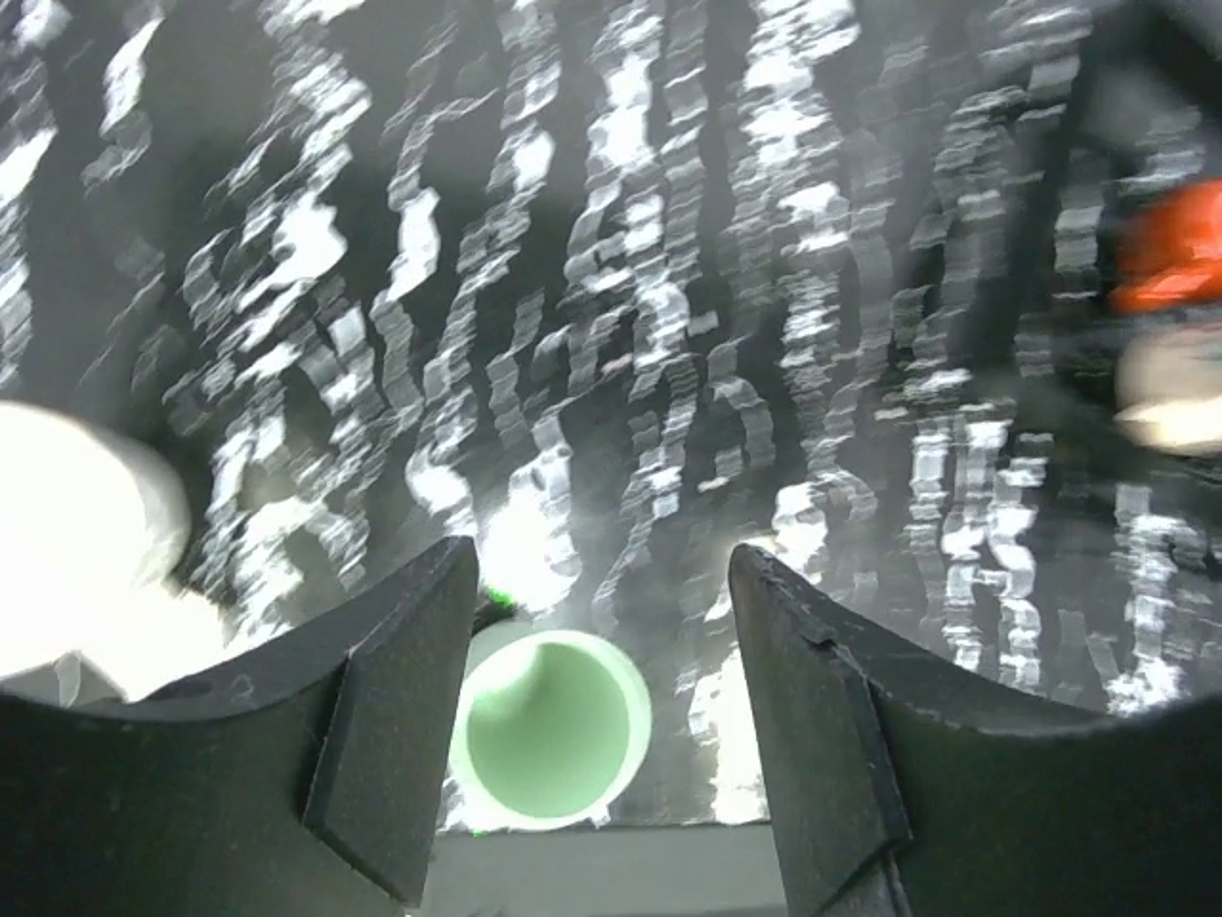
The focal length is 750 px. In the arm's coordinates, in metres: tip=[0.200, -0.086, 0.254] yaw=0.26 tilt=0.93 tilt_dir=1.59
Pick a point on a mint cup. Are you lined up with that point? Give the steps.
Mint cup: at (554, 725)
Where the gripper would land if lowered straight down: (460, 515)
Gap right in the image ≈ 0.036 m
Gap up in the image ≈ -0.093 m
Image right, in the arm's axes = (cos(yaw), sin(yaw)) = (cos(0.26), sin(0.26)) = (0.966, 0.257)
Image up, in the arm's axes = (-sin(yaw), cos(yaw)) = (-0.257, 0.966)
Move = gap right · image right + gap up · image up = 0.036 · (0.966, 0.257) + (-0.093) · (-0.257, 0.966) = (0.059, -0.081) m
Goal = tip + move = (0.200, -0.086) + (0.059, -0.081) = (0.259, -0.167) m
Distance to move = √(0.059² + (-0.081)²) = 0.100 m
Lined up (within 0.02 m)? 0.100 ≥ 0.02, so no
